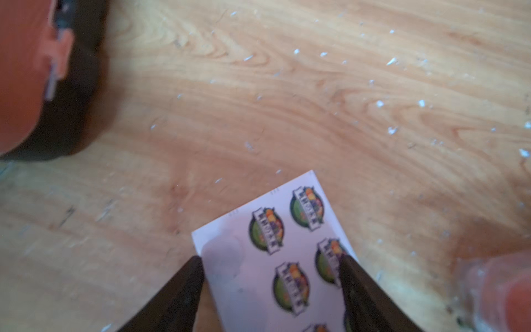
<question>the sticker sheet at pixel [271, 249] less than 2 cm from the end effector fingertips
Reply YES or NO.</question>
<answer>YES.</answer>
